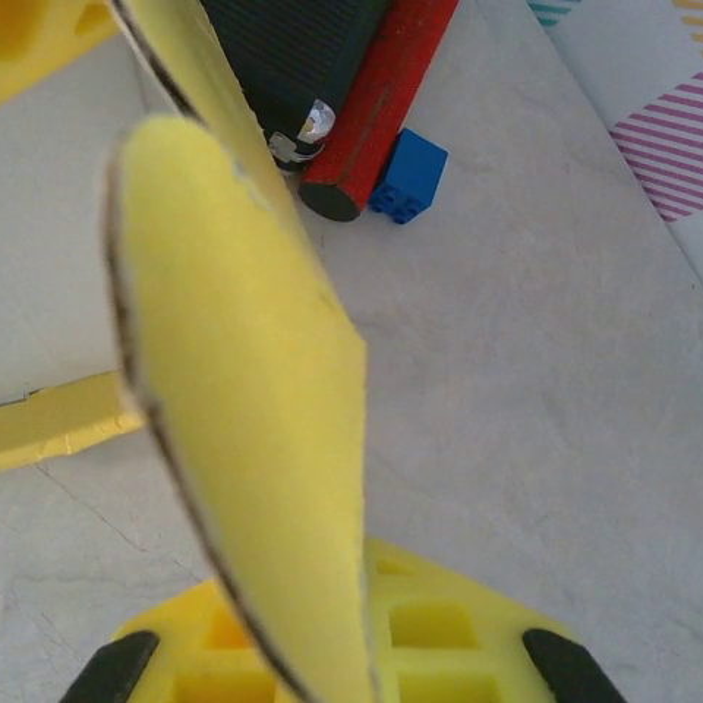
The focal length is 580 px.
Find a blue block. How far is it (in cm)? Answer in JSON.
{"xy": [403, 194], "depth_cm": 33.1}
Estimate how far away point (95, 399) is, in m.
0.263
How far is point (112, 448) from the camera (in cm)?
28.7
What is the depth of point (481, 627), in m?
0.064
